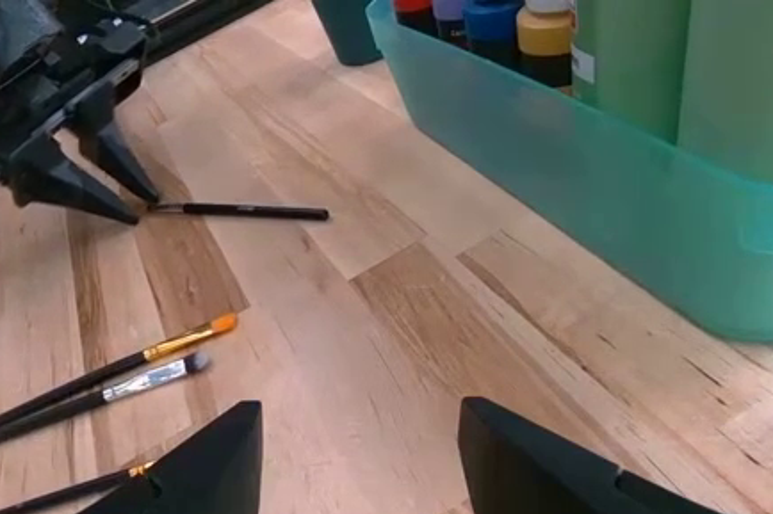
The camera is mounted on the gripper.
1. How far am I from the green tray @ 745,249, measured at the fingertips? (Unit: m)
It measures 0.117 m.
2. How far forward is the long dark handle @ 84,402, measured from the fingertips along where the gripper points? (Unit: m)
0.139 m more.
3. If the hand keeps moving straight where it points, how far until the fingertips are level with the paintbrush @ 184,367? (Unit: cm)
13.9 cm more.
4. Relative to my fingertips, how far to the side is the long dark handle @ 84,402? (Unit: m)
Looks like 0.118 m to the left.
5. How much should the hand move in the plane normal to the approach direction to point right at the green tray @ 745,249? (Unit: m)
The in-plane displacement from the gripper axis to the green tray @ 745,249 amounts to 0.103 m to the right and 0.020 m up.
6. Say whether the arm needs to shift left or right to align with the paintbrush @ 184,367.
It's left for the paintbrush @ 184,367.
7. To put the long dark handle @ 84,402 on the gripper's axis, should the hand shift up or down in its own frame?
It's down in the gripper's frame.
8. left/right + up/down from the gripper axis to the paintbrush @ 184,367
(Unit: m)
It's 0.070 m to the left and 0.055 m down.
